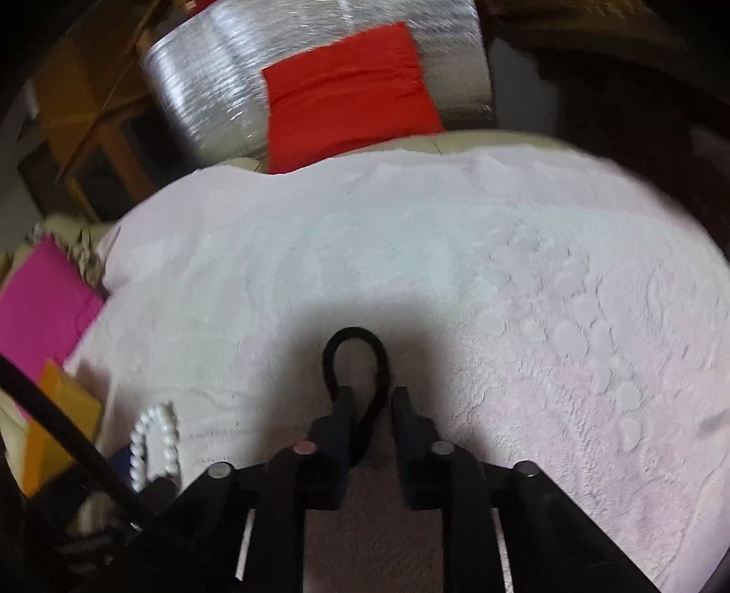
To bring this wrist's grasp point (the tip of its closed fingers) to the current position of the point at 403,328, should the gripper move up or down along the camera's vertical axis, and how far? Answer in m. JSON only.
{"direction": "up", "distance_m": 0.033}

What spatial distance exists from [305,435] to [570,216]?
0.25m

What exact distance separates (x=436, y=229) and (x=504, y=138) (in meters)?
0.34

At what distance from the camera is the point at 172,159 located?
0.68 meters

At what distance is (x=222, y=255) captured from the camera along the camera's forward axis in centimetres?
28.1

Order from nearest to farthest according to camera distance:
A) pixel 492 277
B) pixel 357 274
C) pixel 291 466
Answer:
pixel 291 466
pixel 492 277
pixel 357 274

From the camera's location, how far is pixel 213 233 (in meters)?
0.34

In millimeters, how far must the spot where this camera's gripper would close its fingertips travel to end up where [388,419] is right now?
13

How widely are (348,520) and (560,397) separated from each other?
11.4cm

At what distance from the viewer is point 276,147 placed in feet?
1.75

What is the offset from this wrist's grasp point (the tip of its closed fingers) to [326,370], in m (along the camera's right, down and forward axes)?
(-0.024, -0.010, 0.018)

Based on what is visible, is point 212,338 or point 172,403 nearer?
point 172,403

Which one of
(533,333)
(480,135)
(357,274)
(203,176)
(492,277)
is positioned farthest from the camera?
(203,176)

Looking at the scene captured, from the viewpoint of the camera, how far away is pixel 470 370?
0.430ft

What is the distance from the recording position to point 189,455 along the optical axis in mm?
134

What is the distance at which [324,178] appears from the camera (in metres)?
0.34

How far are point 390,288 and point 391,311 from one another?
0.02 meters

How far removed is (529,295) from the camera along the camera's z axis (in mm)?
147

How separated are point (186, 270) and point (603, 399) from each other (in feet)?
1.35

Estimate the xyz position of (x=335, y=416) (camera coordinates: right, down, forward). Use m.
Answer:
(-0.013, 0.037, 0.104)

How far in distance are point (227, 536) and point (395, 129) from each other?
63.8 cm

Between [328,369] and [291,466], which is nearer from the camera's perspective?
[291,466]

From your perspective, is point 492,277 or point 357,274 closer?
point 492,277

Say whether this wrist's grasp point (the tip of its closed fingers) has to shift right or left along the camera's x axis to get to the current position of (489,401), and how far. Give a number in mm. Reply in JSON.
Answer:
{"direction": "right", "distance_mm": 56}

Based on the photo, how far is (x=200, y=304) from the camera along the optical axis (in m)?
0.23

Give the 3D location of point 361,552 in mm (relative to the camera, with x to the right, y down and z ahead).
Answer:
(-3, 99, 90)

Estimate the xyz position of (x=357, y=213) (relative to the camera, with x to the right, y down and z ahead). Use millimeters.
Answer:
(-10, -100, 246)
